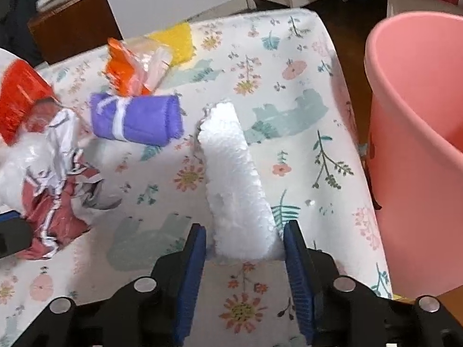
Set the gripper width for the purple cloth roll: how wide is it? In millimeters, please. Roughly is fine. Somewhere near 35 mm.
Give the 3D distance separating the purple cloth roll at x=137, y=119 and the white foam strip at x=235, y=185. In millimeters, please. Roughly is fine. It's about 108 mm.
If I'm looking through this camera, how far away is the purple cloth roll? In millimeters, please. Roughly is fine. 201 mm, roughly.
